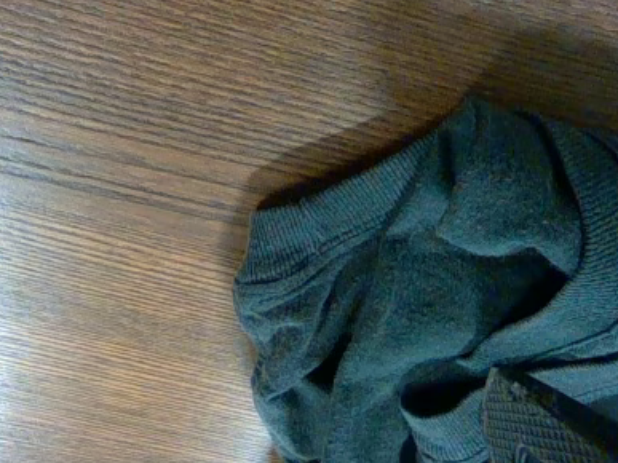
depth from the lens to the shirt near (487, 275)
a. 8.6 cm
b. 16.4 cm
b
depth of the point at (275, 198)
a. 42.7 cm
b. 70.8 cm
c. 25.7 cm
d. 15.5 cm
d
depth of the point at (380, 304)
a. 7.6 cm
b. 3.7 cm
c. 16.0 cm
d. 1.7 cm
c
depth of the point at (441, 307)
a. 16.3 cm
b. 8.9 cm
a
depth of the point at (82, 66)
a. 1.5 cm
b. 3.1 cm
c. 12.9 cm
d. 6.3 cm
c
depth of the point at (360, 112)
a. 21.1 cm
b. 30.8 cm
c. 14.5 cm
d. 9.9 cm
c
